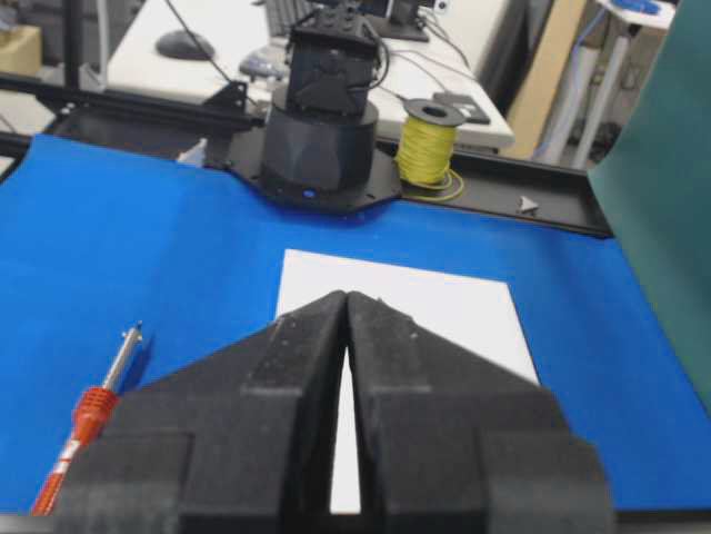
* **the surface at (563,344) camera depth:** 25.3 in
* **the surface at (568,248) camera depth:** 31.7 in
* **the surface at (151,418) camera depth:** 3.1 in
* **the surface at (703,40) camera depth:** 25.3 in
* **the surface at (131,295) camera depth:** 23.7 in
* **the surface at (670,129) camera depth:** 27.7 in
